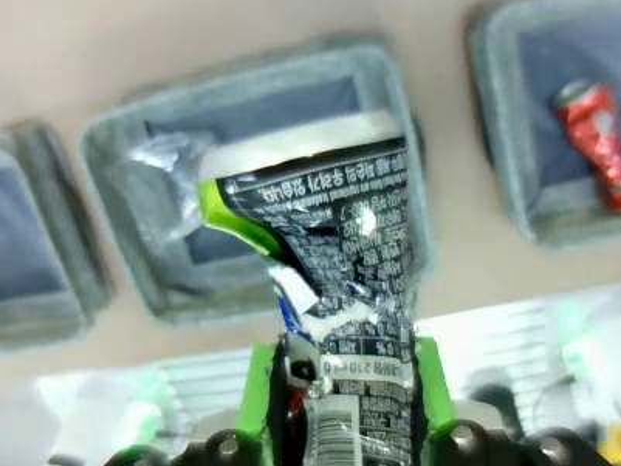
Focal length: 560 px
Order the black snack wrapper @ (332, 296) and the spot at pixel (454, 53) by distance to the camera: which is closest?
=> The closer one is the black snack wrapper @ (332, 296).
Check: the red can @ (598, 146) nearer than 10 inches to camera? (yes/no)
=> no
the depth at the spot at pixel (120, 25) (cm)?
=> About 50.2 centimeters.
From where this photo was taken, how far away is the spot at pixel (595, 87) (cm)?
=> About 44.8 centimeters from the camera.
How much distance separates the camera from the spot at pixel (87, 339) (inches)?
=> Maybe 25.9 inches.
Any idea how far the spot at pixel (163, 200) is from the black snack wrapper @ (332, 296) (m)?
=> Estimated: 0.416 meters.
